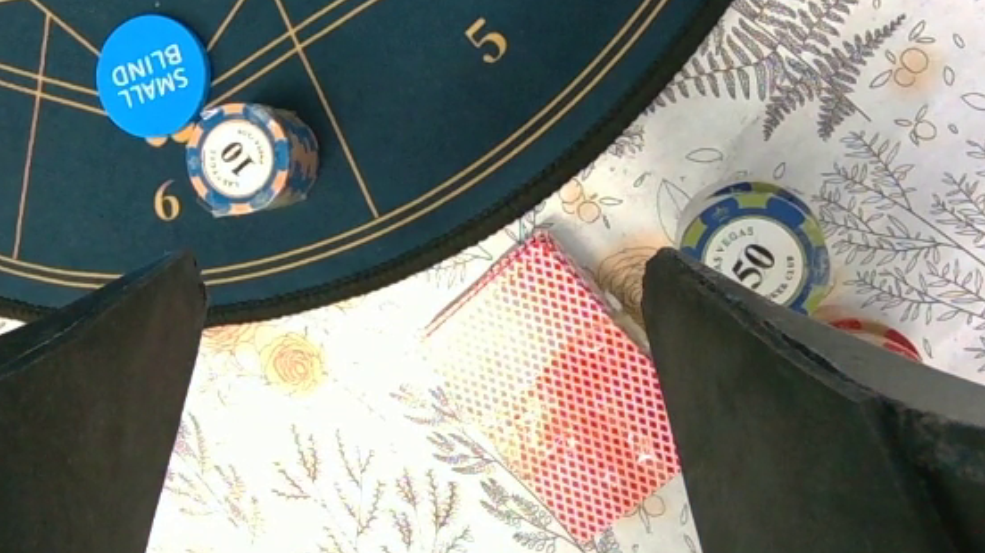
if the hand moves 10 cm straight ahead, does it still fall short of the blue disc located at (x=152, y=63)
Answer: yes
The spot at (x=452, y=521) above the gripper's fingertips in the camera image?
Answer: no
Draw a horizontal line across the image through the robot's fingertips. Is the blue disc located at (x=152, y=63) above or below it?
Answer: above
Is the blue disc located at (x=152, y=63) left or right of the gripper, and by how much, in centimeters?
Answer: 11.1 to the left
